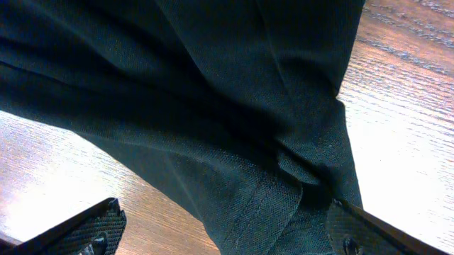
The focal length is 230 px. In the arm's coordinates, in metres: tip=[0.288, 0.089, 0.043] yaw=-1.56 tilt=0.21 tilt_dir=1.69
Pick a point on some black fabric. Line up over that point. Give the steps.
Black fabric: at (193, 83)
Going straight down, the gripper lands at: (232, 181)
Error right in the image ≈ -0.029 m
Error up in the image ≈ 0.038 m
Image right, in the arm's axes = (cos(yaw), sin(yaw)) = (cos(-1.56), sin(-1.56)) = (0.011, -1.000)
Image up, in the arm's axes = (-sin(yaw), cos(yaw)) = (1.000, 0.011)
Move = error right * image right + error up * image up = -0.029 * (0.011, -1.000) + 0.038 * (1.000, 0.011) = (0.038, 0.029) m
Target = tip + move = (0.288, 0.089) + (0.038, 0.029) = (0.326, 0.118) m
Length of the move = sqrt(0.038^2 + 0.029^2) = 0.048 m
Lined up to begin with (within 0.02 m)? 0.048 >= 0.02, so no
